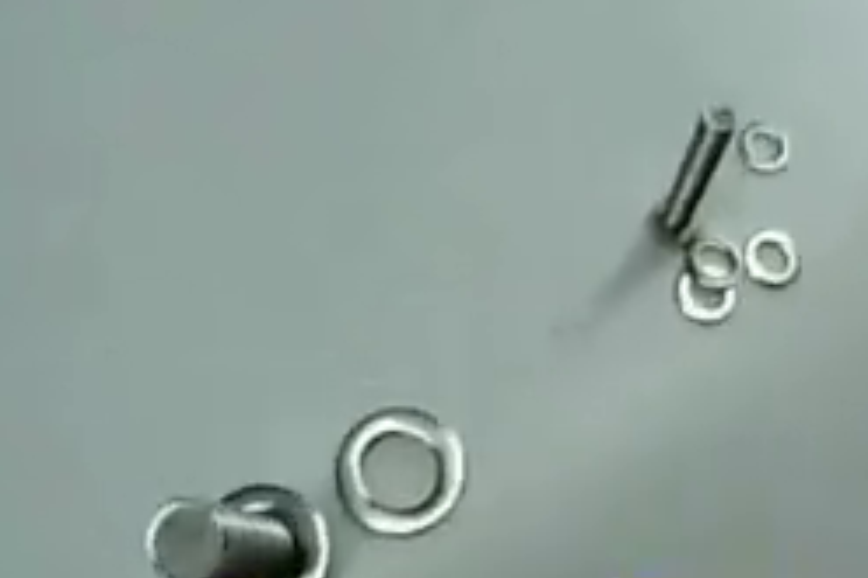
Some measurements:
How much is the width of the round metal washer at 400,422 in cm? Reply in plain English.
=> Around 3.6 centimeters across.
